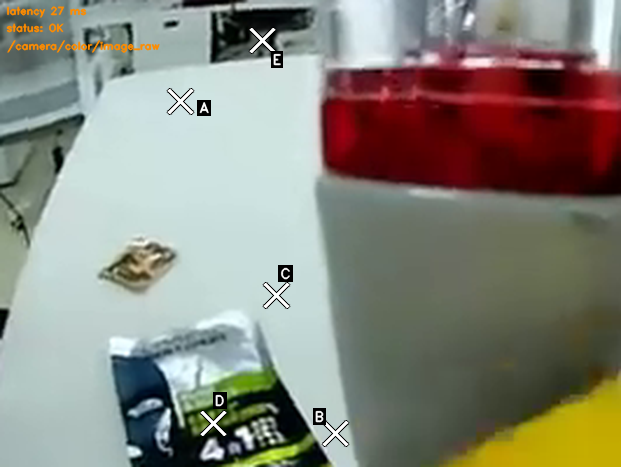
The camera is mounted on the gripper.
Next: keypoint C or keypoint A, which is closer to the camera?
Keypoint C
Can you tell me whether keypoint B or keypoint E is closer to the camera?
Keypoint B
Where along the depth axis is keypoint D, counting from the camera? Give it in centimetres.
Around 29.1 centimeters
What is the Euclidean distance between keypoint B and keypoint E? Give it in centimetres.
Around 293.8 centimeters
